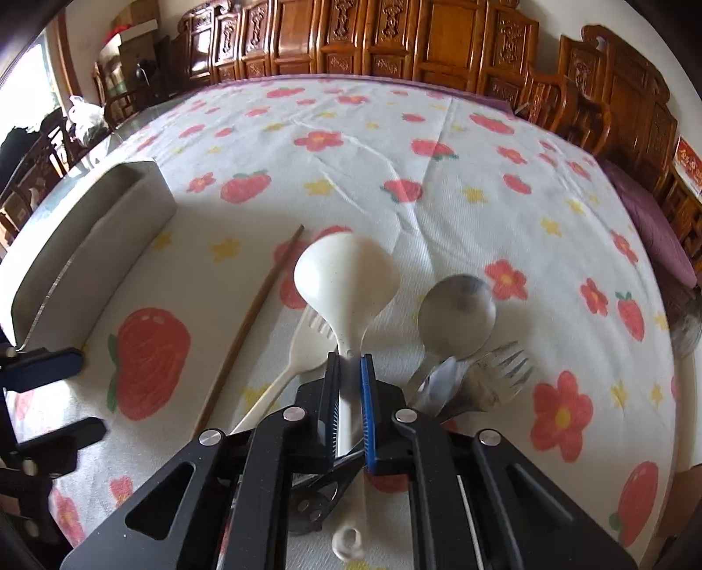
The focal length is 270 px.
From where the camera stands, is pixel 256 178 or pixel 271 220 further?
pixel 256 178

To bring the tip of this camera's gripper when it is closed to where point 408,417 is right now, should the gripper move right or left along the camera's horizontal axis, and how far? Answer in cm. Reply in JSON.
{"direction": "right", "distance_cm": 1.7}

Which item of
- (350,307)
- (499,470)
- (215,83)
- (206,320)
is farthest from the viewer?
(215,83)

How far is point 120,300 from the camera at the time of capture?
0.159 meters

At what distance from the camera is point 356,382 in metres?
0.112

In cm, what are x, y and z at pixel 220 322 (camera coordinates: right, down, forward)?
(-7.8, 1.6, 14.9)

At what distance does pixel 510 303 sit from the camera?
15.2cm

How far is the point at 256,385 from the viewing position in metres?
0.129

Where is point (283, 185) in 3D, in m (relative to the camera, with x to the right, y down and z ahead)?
(-0.058, -0.097, 0.219)

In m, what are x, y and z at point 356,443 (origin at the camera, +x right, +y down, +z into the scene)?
(0.003, 0.065, 0.107)

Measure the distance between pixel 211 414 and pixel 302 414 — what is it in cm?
7.7

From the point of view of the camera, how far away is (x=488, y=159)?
251mm

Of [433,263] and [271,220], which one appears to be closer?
[433,263]

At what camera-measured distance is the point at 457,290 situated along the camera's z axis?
13.5 centimetres

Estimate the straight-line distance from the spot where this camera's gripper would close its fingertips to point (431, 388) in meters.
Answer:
0.040

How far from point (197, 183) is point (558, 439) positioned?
0.367 meters

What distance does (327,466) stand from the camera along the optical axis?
0.215 feet

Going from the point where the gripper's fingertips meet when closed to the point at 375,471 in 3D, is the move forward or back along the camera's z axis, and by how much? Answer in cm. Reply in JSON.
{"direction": "back", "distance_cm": 6.4}

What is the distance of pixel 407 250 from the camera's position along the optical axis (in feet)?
0.574

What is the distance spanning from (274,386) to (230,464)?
0.068 meters

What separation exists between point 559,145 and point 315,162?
440 mm

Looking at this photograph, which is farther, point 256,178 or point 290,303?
point 256,178

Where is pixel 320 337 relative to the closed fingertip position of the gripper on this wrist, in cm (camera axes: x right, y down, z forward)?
(-1.7, -1.4, 1.4)

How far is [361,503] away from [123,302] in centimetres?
21.2

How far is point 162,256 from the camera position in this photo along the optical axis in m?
0.180

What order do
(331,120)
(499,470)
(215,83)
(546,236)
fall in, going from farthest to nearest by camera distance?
(215,83), (331,120), (546,236), (499,470)

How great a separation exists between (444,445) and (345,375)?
5.7 cm
